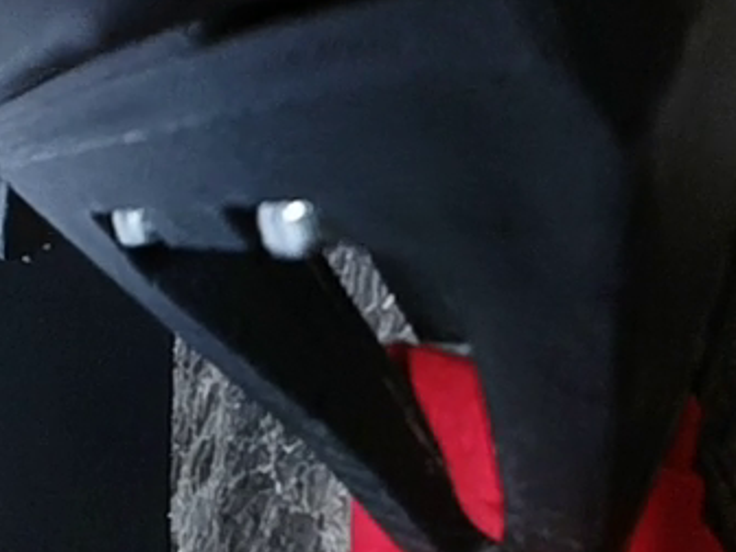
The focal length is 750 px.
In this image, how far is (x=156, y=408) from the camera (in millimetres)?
242

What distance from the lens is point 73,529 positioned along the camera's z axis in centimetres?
20.3

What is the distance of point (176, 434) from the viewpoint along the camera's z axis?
23.6cm

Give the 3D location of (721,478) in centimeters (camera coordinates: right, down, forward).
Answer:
(4.3, 2.4, 8.2)

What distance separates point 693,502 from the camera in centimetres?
7.8

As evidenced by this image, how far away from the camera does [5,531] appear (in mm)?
190

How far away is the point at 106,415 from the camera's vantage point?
0.752 ft

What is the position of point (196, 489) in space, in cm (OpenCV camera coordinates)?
(-5.1, 6.2, 21.1)

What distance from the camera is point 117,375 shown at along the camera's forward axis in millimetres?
239

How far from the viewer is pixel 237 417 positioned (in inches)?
7.81

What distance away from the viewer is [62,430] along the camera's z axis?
0.217 meters
